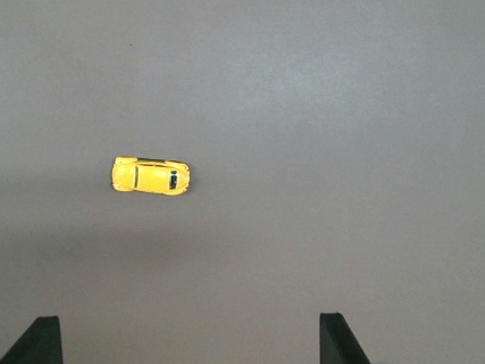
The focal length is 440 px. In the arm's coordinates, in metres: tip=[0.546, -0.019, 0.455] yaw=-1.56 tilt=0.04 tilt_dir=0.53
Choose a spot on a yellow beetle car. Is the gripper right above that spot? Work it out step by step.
Yellow beetle car: pixel (164, 176)
Where the gripper would land: (216, 177)
Gap right in the image ≈ -0.069 m
Gap up in the image ≈ 0.006 m
Image right, in the arm's axes = (cos(yaw), sin(yaw)) = (cos(-1.56), sin(-1.56)) = (0.011, -1.000)
Image up, in the arm's axes = (-sin(yaw), cos(yaw)) = (1.000, 0.011)
Move = gap right * image right + gap up * image up = -0.069 * (0.011, -1.000) + 0.006 * (1.000, 0.011) = (0.005, 0.069) m
Goal = tip + move = (0.546, -0.019) + (0.005, 0.069) = (0.551, 0.050) m
Distance to move = sqrt(0.005^2 + 0.069^2) = 0.069 m
Lined up (within 0.02 m)? 0.069 >= 0.02, so no
